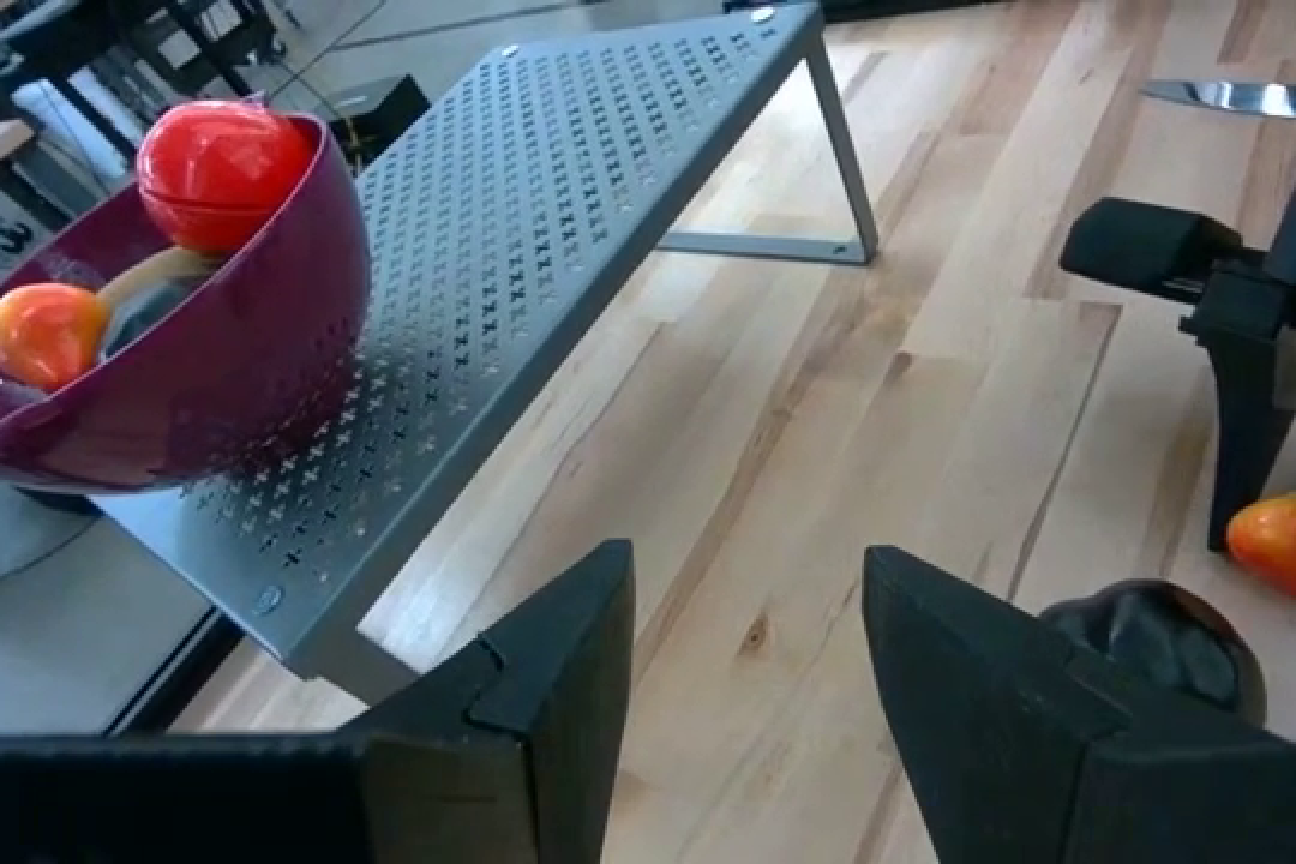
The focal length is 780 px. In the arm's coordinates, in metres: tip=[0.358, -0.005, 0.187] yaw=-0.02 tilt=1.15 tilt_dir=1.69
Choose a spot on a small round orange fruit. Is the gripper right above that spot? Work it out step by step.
Small round orange fruit: pixel (51, 315)
Where the gripper would land: below the image
Offset right in the image ≈ -0.200 m
Offset up in the image ≈ 0.122 m
Image right, in the arm's axes = (cos(yaw), sin(yaw)) = (cos(-0.02), sin(-0.02)) = (1.000, -0.020)
Image up, in the arm's axes = (-sin(yaw), cos(yaw)) = (0.020, 1.000)
Move = offset right * image right + offset up * image up = -0.200 * (1.000, -0.020) + 0.122 * (0.020, 1.000) = (-0.198, 0.126) m
Target = tip + move = (0.358, -0.005) + (-0.198, 0.126) = (0.160, 0.121) m
Distance to move = sqrt((-0.198)^2 + 0.126^2) = 0.235 m
Lined up (within 0.02 m)? 0.235 >= 0.02, so no
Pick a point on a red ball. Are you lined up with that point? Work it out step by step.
Red ball: pixel (226, 154)
Where the gripper would land: below the image
Offset right in the image ≈ -0.150 m
Offset up in the image ≈ 0.169 m
Image right, in the arm's axes = (cos(yaw), sin(yaw)) = (cos(-0.02), sin(-0.02)) = (1.000, -0.020)
Image up, in the arm's axes = (-sin(yaw), cos(yaw)) = (0.020, 1.000)
Move = offset right * image right + offset up * image up = -0.150 * (1.000, -0.020) + 0.169 * (0.020, 1.000) = (-0.147, 0.172) m
Target = tip + move = (0.358, -0.005) + (-0.147, 0.172) = (0.211, 0.167) m
Distance to move = sqrt((-0.147)^2 + 0.172^2) = 0.226 m
Lined up (within 0.02 m)? 0.226 >= 0.02, so no
